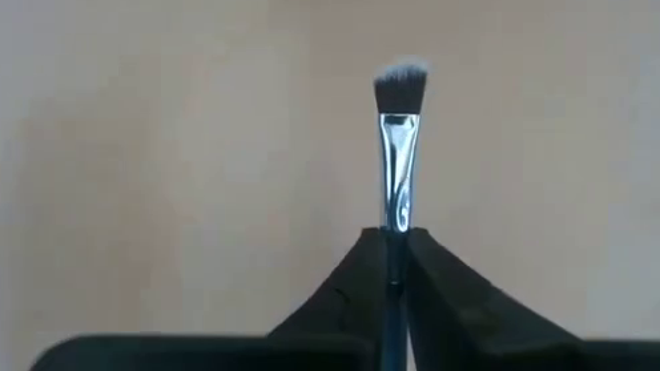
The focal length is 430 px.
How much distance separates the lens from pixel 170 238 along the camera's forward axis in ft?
0.498

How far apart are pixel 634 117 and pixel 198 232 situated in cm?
20.9

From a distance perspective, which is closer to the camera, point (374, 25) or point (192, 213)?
point (192, 213)

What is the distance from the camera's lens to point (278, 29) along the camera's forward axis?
0.560 feet

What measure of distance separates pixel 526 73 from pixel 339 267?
0.156 metres

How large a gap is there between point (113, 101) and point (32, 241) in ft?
0.173

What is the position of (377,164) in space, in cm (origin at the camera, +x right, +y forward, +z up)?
(1.9, 17.2, 0.8)

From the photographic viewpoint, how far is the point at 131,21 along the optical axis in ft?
0.523

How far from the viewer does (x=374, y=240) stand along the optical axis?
0.099 metres

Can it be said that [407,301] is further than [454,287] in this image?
Yes

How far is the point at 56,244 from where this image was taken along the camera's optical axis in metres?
0.144

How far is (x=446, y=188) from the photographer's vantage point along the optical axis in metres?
0.177

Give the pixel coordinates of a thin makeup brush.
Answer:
[395, 160]

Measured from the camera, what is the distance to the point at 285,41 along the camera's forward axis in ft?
0.560

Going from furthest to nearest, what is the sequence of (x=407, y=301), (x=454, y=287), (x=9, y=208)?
(x=9, y=208) > (x=407, y=301) > (x=454, y=287)

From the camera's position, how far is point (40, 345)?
14.0 cm

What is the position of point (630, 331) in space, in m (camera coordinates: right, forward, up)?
(0.136, 0.187, -0.066)

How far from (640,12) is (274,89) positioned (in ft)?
0.646
